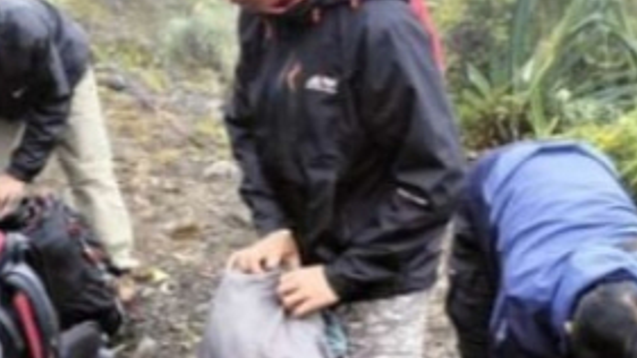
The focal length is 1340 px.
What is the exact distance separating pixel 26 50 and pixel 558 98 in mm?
3021

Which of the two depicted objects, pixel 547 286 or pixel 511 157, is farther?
pixel 511 157

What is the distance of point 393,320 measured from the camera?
3049mm

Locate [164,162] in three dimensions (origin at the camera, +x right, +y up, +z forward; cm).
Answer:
(-76, 8, 667)

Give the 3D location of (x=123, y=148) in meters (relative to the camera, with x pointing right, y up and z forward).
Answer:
(-0.98, 0.15, 6.78)

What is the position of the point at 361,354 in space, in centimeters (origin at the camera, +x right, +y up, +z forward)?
(10, -40, 306)

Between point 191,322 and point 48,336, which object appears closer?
point 48,336

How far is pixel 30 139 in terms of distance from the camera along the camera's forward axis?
173 inches

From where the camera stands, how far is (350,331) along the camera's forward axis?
3.07 metres

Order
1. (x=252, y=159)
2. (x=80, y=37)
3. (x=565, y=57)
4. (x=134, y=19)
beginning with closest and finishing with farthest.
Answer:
1. (x=252, y=159)
2. (x=80, y=37)
3. (x=565, y=57)
4. (x=134, y=19)

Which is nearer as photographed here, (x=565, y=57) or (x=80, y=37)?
(x=80, y=37)

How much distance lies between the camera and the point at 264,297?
303 cm

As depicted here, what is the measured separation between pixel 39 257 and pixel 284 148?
51.2 inches

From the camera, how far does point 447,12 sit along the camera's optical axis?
24.5 feet

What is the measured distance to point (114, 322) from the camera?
450 centimetres

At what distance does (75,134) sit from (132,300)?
666mm

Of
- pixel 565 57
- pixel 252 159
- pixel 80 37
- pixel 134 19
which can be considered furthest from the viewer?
pixel 134 19

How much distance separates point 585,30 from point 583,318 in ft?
14.5

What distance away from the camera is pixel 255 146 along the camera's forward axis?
10.5 feet

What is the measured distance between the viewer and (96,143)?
4930 mm

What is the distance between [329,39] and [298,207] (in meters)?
0.46

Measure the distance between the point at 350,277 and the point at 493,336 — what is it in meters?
0.34

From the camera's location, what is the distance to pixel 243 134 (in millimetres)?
3291
